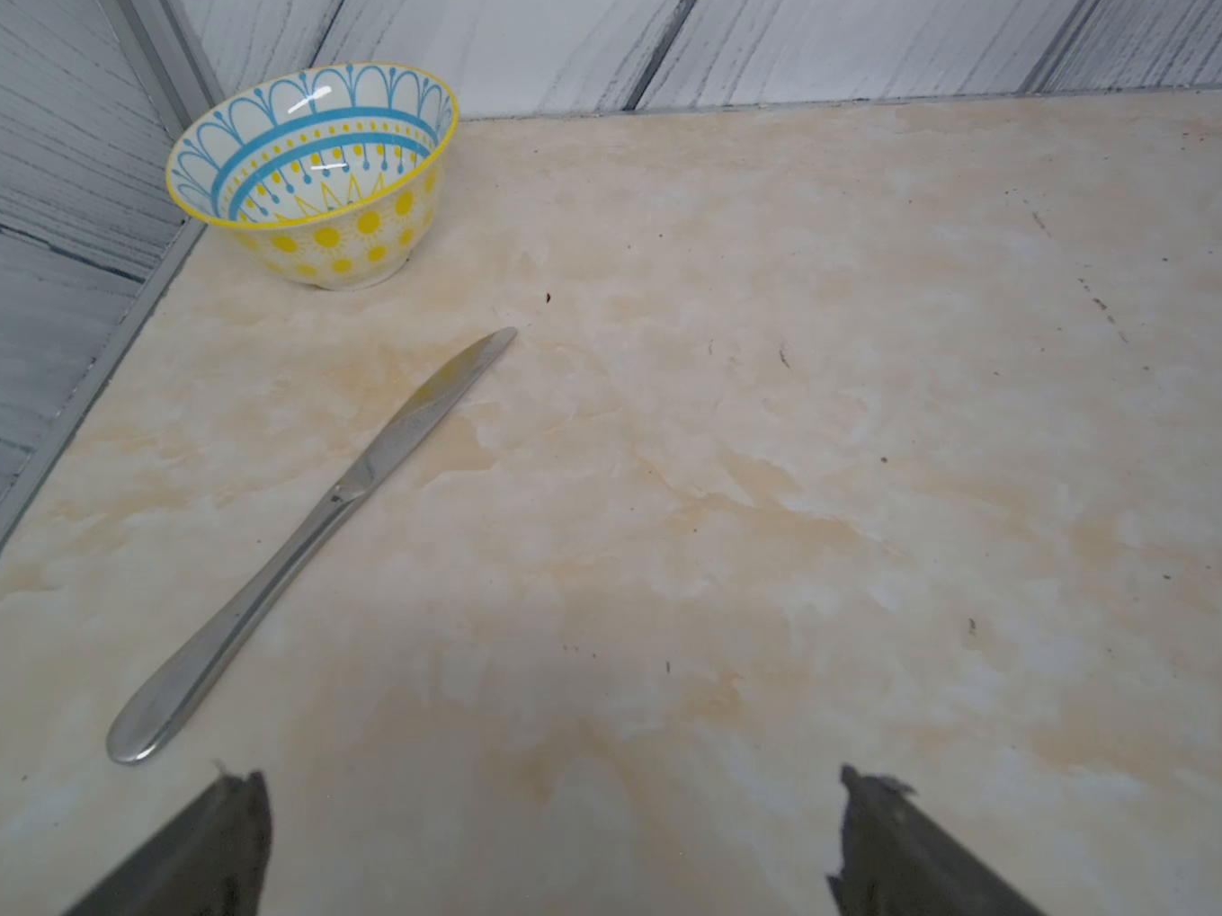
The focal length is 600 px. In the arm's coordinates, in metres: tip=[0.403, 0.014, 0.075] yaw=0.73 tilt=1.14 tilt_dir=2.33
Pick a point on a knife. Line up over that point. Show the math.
Knife: pixel (180, 683)
Where the gripper would land: (547, 853)
Error right in the picture ≈ -0.105 m
Error up in the picture ≈ 0.040 m
Picture right, in the arm's axes = (cos(yaw), sin(yaw)) = (cos(0.73), sin(0.73)) = (0.745, 0.667)
Picture up, in the arm's axes = (-sin(yaw), cos(yaw)) = (-0.667, 0.745)
Move = error right × picture right + error up × picture up = -0.105 × (0.745, 0.667) + 0.040 × (-0.667, 0.745) = (-0.105, -0.040) m
Goal = tip + move = (0.403, 0.014) + (-0.105, -0.040) = (0.298, -0.026) m
Length of the move = √((-0.105)² + (-0.040)²) = 0.112 m
Already lined up (within 0.02 m)? 0.112 ≥ 0.02, so no
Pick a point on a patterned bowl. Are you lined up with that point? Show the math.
Patterned bowl: pixel (306, 163)
Where the gripper would land: (547, 853)
Error right in the picture ≈ -0.111 m
Error up in the picture ≈ 0.269 m
Picture right, in the arm's axes = (cos(yaw), sin(yaw)) = (cos(0.73), sin(0.73)) = (0.745, 0.667)
Picture up, in the arm's axes = (-sin(yaw), cos(yaw)) = (-0.667, 0.745)
Move = error right × picture right + error up × picture up = -0.111 × (0.745, 0.667) + 0.269 × (-0.667, 0.745) = (-0.262, 0.126) m
Goal = tip + move = (0.403, 0.014) + (-0.262, 0.126) = (0.141, 0.140) m
Length of the move = √((-0.262)² + 0.126²) = 0.291 m
Lined up (within 0.02 m)? 0.291 ≥ 0.02, so no
